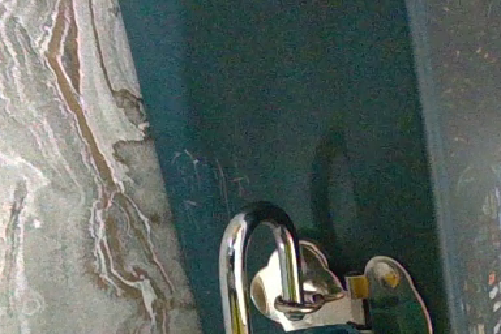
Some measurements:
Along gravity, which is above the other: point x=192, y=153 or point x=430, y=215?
point x=430, y=215
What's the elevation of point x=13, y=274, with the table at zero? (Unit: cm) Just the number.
0.0
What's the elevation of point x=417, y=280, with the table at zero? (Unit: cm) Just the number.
6.9
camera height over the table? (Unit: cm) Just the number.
11.3
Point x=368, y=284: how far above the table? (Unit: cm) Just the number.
5.9
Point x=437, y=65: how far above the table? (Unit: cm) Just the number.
7.4
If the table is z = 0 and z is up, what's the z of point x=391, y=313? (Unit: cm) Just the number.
6.3
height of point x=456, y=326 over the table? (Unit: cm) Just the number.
7.3
